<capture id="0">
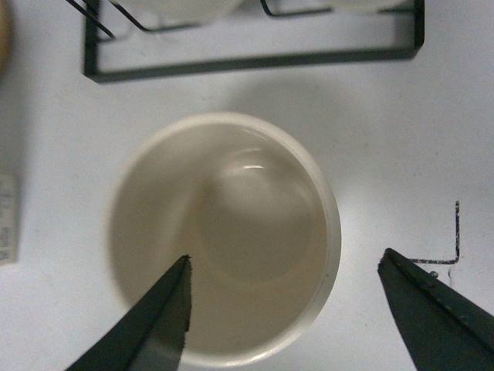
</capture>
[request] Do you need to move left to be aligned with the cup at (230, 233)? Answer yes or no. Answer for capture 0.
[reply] yes
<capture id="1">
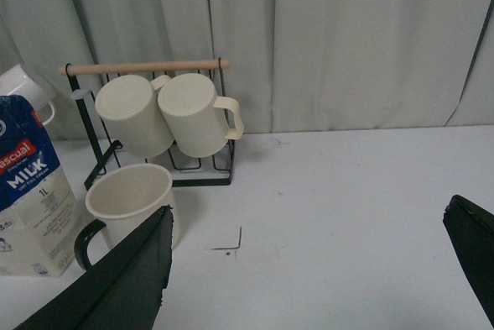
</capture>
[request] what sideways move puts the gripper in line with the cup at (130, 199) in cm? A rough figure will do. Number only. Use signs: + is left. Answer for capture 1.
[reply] 19
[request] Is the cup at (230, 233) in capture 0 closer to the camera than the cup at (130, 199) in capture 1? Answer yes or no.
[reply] yes
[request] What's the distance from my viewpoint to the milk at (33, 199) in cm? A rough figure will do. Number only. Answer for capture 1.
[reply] 34
